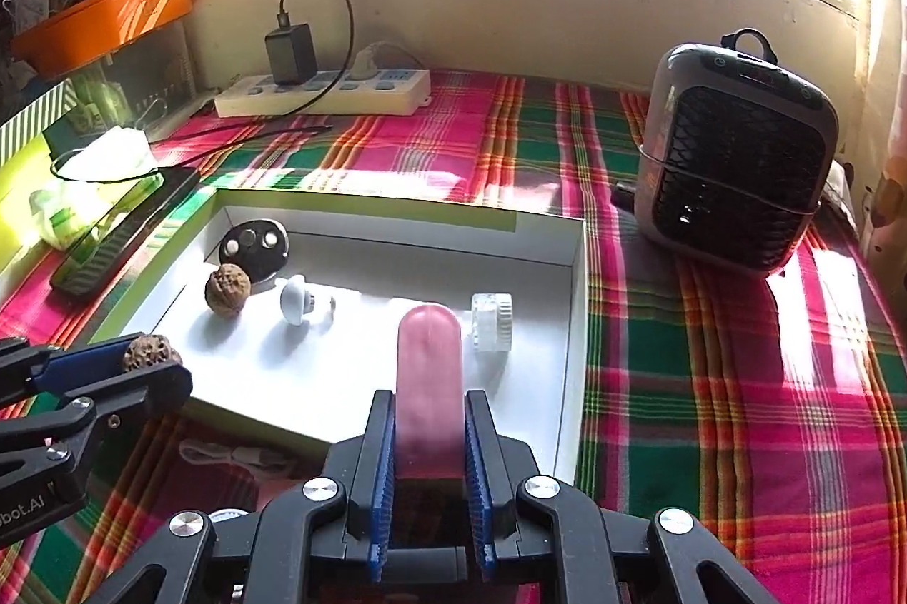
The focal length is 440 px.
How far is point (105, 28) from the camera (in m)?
0.337
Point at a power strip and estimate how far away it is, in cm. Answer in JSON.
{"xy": [393, 89], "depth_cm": 40.1}
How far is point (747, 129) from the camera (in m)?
0.173
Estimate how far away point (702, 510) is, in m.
0.146
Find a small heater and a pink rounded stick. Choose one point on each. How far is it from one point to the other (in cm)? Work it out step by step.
Small heater: pixel (739, 144), depth ≈ 18.0 cm
Pink rounded stick: pixel (429, 344), depth ≈ 11.7 cm
Offset in the image plane ≈ 19.0 cm
Depth offset = 18.0 - 11.7 = 6.3 cm
Distance = √(offset in the image plane² + depth offset²) = √(19.0² + 6.3²) = 20.0 cm
